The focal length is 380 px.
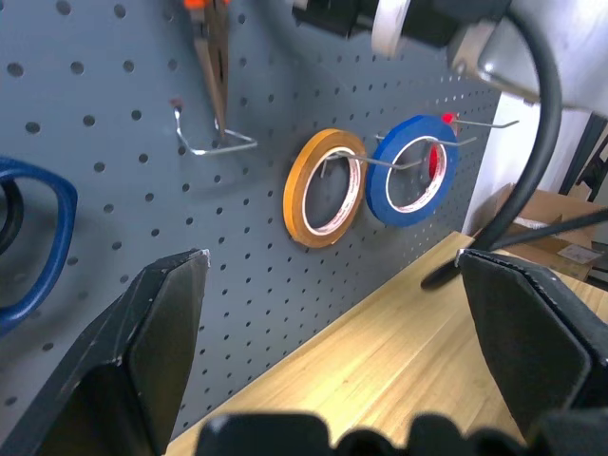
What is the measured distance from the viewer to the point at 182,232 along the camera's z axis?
24.7cm

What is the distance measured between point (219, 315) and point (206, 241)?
72 millimetres

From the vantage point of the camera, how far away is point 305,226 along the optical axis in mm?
317

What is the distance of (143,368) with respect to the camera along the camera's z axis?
65 millimetres

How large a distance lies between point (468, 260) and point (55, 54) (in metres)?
0.189

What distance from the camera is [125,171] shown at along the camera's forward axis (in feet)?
0.674

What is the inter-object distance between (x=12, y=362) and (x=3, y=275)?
5.5cm

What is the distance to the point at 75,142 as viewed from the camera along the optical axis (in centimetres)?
18.3

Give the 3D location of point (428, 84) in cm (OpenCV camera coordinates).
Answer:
(13.4, -15.7, 39.7)

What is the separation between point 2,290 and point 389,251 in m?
0.401

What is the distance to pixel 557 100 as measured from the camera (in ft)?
0.395

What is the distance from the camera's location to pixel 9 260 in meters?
0.177

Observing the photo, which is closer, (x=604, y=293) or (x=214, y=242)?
(x=214, y=242)

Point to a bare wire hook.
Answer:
(207,152)

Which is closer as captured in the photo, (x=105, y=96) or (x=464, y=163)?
(x=105, y=96)

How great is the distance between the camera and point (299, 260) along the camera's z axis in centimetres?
35.3

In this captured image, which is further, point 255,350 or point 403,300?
point 403,300

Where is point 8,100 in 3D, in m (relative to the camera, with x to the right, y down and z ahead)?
(-0.127, -0.056, 0.158)
